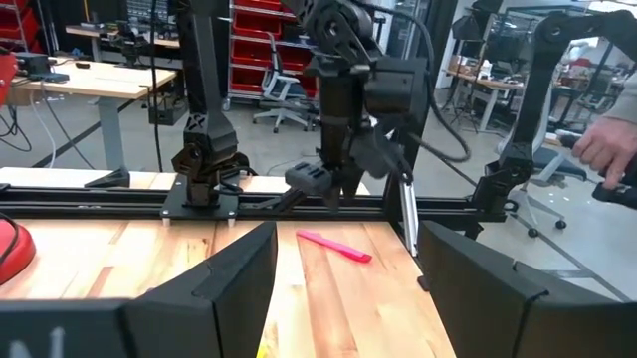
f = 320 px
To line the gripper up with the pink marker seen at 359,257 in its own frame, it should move 5.2 cm to the right and 24.1 cm down.
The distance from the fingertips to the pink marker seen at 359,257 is 43.6 cm.
